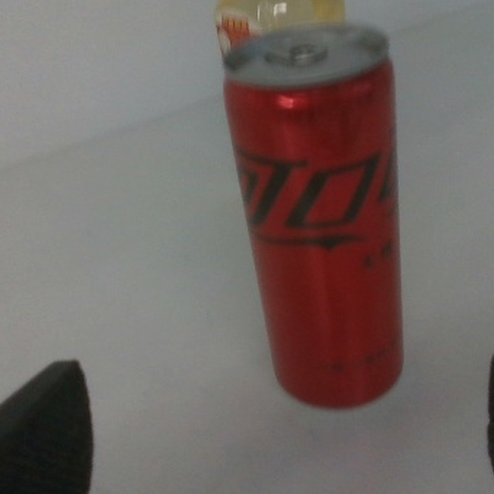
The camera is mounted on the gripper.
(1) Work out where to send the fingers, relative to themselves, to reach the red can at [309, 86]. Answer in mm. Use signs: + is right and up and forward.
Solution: [+6, +41, +91]
